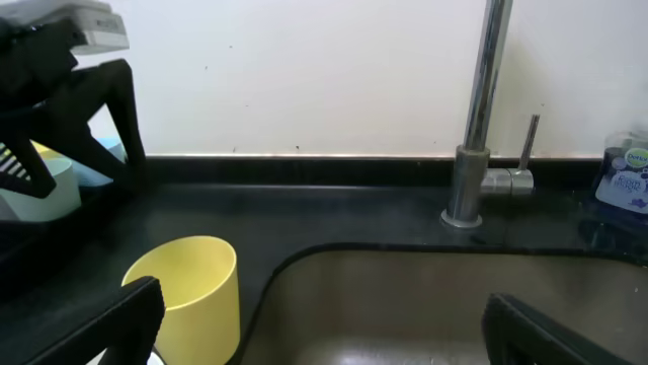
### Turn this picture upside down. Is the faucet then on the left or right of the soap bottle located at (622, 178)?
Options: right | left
right

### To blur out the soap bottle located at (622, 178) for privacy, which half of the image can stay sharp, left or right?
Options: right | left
left

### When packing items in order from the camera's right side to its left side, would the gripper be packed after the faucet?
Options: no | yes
yes

